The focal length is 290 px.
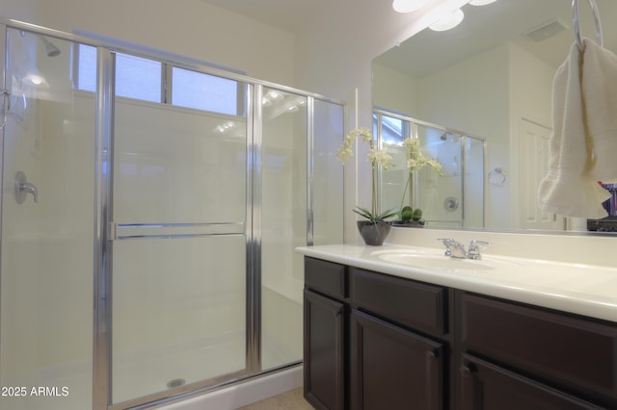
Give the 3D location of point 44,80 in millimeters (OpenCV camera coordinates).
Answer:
(-1457, -690, 1599)

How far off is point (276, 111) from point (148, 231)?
1.15m

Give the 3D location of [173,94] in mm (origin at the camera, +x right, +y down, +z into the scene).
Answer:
(-932, -759, 1990)

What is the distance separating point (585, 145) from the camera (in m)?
0.75

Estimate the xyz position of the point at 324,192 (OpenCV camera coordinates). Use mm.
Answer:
(120, -98, 2178)

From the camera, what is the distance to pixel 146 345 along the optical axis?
1.94 metres

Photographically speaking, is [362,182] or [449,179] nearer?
[449,179]

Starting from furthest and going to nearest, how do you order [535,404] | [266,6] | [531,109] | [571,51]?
[266,6], [531,109], [571,51], [535,404]

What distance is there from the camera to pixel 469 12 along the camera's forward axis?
1362 mm

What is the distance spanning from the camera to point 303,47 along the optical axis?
2.64 meters

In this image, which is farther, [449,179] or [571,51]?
[449,179]

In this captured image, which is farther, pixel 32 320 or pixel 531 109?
pixel 32 320

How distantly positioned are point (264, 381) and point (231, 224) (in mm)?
972

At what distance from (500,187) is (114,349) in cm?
225

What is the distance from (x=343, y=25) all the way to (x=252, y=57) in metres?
0.89

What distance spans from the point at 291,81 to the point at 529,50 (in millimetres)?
2036

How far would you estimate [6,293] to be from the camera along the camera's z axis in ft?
4.18

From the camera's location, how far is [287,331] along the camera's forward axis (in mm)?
2014

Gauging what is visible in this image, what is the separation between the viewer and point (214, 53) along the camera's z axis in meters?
2.40

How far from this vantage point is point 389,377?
1002 millimetres

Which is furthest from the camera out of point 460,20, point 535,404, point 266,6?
point 266,6

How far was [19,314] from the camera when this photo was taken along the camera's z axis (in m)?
1.43

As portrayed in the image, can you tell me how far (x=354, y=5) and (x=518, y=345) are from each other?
2198 millimetres
